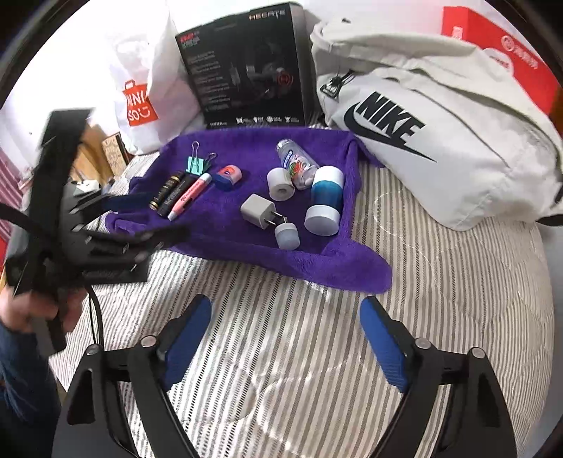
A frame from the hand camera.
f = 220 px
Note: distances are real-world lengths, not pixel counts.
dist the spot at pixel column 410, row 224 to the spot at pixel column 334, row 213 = 0.104 m.
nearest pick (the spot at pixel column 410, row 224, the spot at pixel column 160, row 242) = The spot at pixel column 160, row 242.
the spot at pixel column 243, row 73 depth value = 0.280 m.
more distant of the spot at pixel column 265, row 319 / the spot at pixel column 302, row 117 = The spot at pixel column 302, row 117.
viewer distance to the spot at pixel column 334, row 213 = 0.206 m.
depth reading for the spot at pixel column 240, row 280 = 0.222 m.
